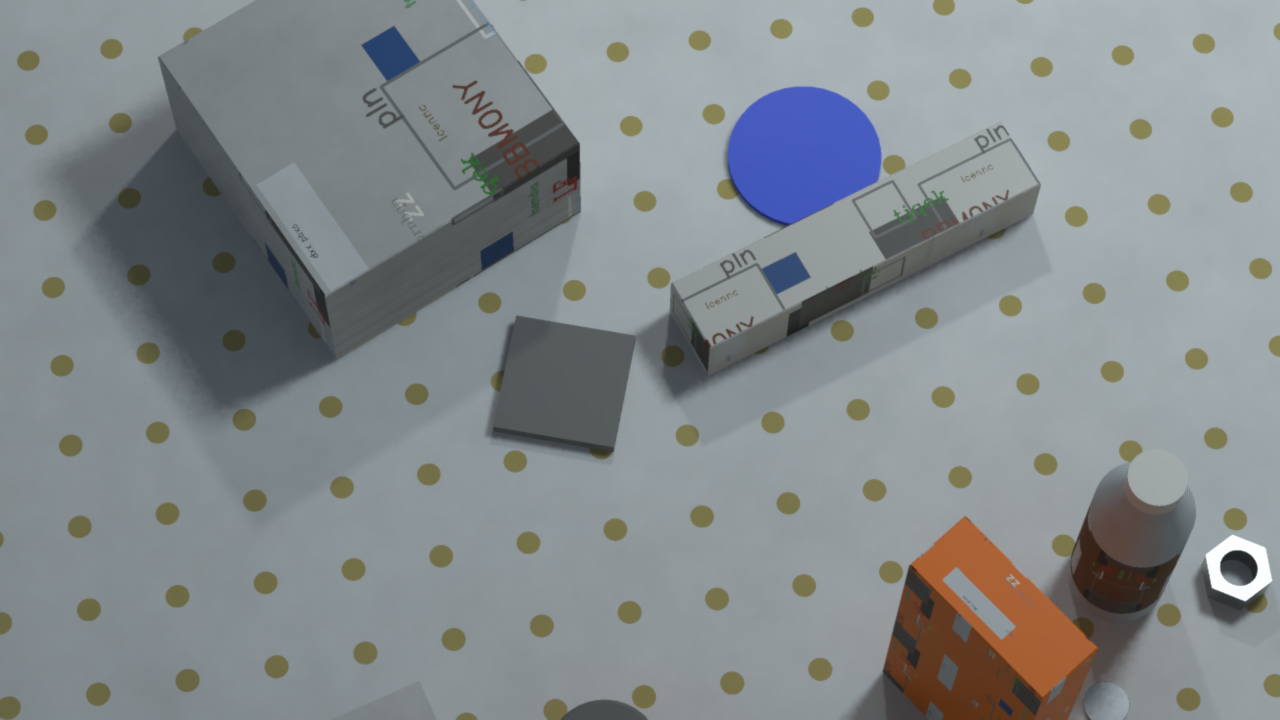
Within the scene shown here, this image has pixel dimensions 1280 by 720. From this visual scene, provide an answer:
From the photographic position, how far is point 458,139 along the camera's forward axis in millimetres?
1869

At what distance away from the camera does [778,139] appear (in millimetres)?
1966

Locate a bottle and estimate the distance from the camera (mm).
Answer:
(1132,537), 1758 mm

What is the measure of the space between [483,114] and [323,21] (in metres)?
0.104

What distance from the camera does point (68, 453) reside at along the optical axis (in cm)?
189.5

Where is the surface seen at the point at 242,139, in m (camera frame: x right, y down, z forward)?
(-0.213, -0.118, 1.868)

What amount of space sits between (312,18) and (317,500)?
26.2 centimetres

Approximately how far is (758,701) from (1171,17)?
47.4 cm

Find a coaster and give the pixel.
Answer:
[802,152]

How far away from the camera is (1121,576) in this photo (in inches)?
70.76

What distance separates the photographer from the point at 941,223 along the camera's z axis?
1907 mm

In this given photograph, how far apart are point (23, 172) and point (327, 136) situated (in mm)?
200

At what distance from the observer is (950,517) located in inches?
74.24

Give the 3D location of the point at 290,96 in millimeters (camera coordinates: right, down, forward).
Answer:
(-188, -142, 1878)

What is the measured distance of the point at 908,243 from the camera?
1902 mm

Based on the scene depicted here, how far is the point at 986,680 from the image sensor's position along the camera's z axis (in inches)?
67.50
